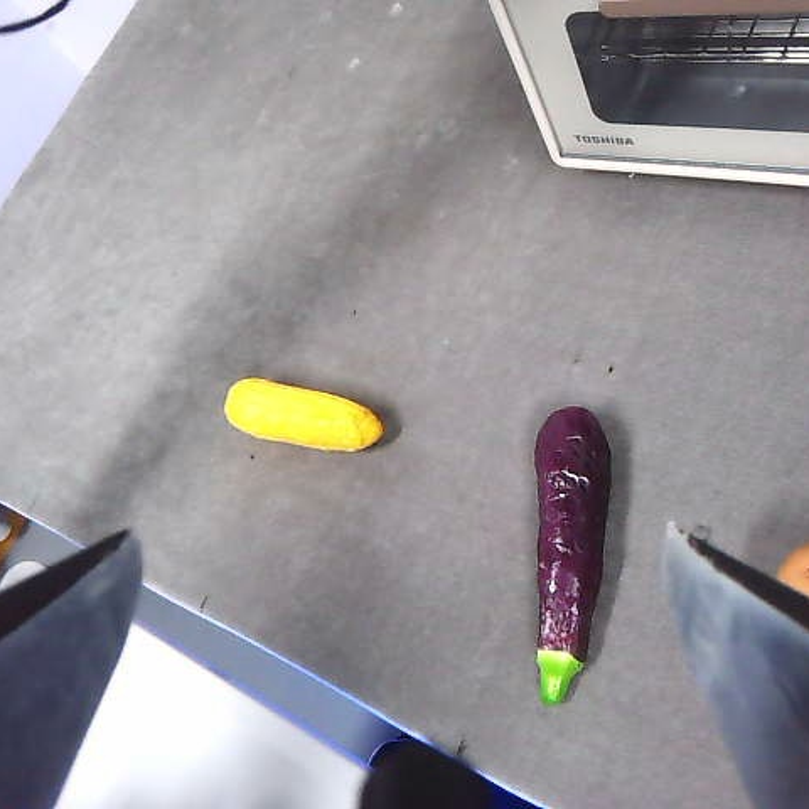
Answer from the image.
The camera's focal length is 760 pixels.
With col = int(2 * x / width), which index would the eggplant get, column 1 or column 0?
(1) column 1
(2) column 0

(1) column 1

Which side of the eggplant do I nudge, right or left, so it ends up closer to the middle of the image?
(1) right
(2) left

(1) right

